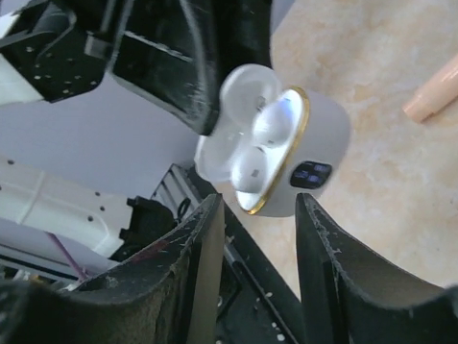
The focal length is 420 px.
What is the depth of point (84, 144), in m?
0.790
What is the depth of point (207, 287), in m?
0.099
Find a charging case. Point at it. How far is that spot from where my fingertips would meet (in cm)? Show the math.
Where the fingertips would meet: at (259, 201), depth ≈ 14.9 cm
Charging case: at (302, 159), depth ≈ 14.8 cm
Forward = object depth - fingertip depth = 14.8 - 14.9 = -0.1 cm
Right of the fingertips ≈ 1.5 cm
Down from the fingertips ≈ -1.5 cm
Distance = √(forward² + right² + down²) = √((-0.1)² + 1.5² + (-1.5)²) = 2.1 cm
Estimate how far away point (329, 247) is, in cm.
9.4
